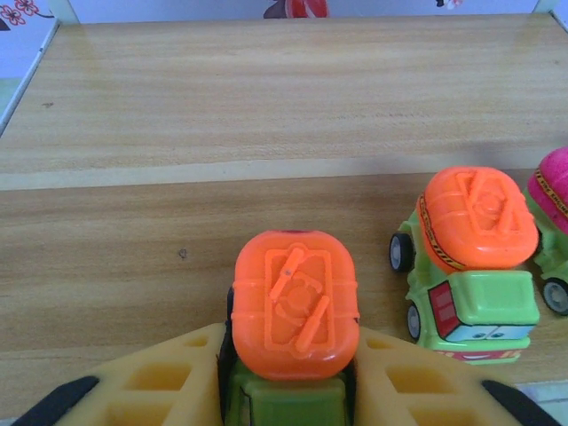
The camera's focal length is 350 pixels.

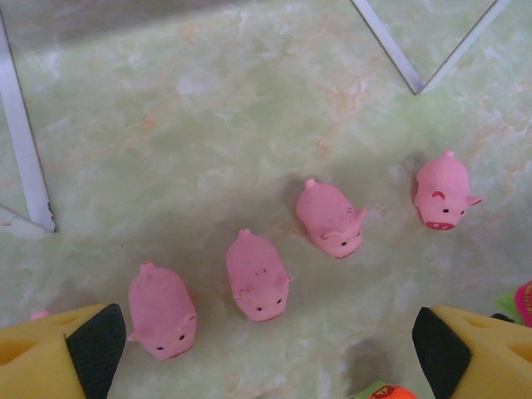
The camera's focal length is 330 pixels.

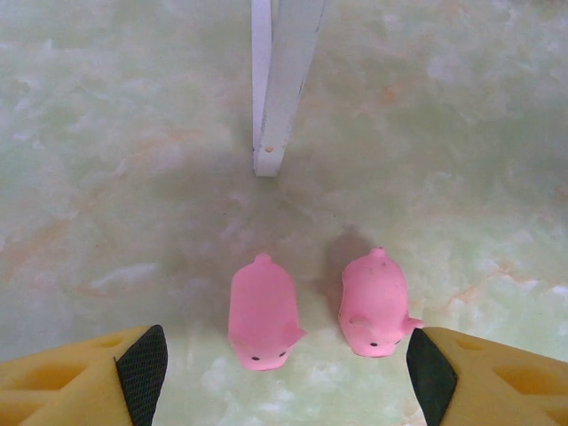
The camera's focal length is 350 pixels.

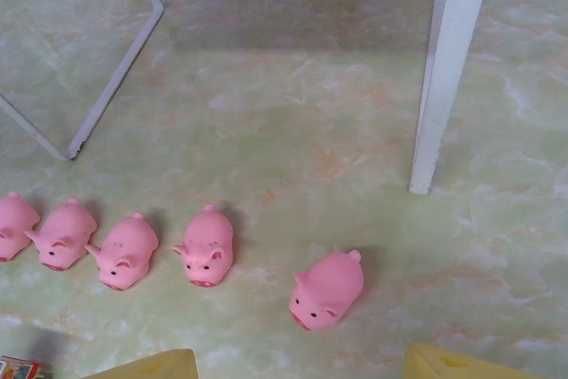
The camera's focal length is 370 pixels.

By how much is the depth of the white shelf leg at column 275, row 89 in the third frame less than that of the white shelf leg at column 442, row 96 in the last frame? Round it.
5 cm.
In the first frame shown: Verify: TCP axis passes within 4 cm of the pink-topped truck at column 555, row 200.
No.
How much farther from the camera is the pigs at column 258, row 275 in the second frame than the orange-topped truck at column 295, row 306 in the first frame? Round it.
10 cm.
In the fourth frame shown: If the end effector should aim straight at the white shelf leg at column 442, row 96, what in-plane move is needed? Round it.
6 cm right, then 5 cm up.
